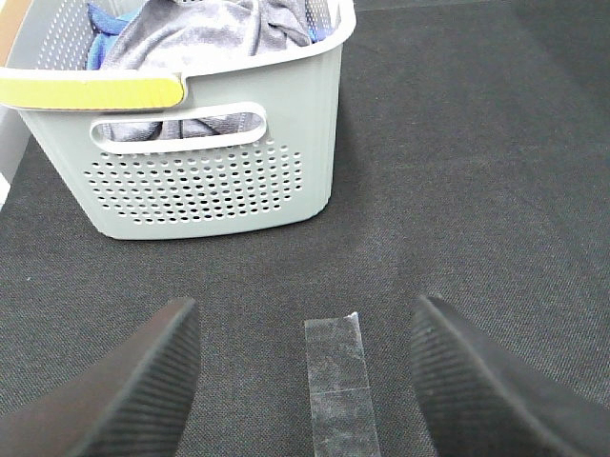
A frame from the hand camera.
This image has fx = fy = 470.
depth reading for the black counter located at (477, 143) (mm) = 512
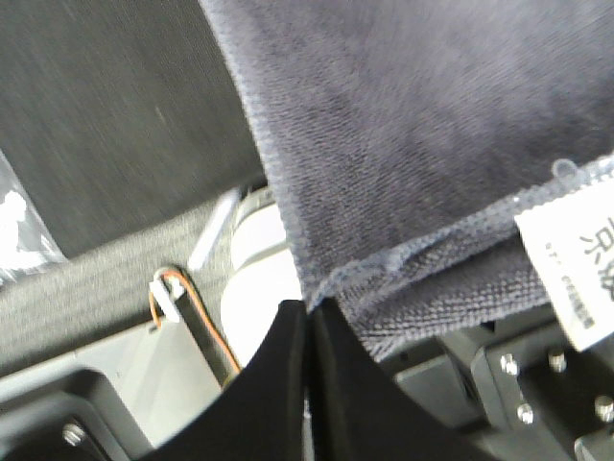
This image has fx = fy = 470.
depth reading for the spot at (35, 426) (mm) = 267
